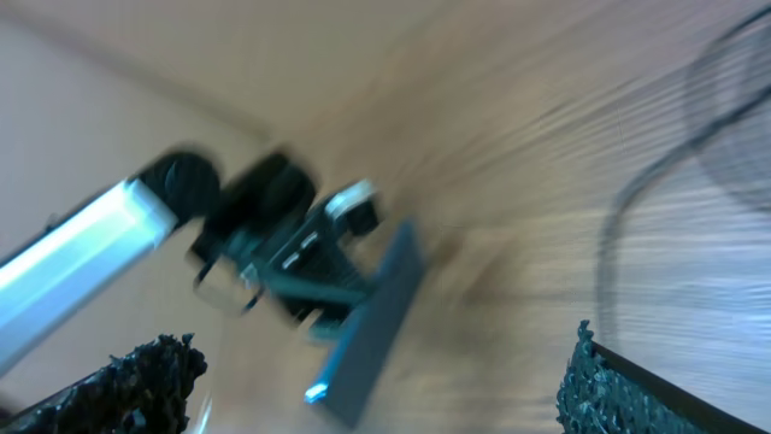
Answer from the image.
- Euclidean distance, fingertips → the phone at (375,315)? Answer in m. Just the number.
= 0.199
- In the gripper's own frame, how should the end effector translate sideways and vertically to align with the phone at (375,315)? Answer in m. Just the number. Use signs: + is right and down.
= -0.006, 0.116
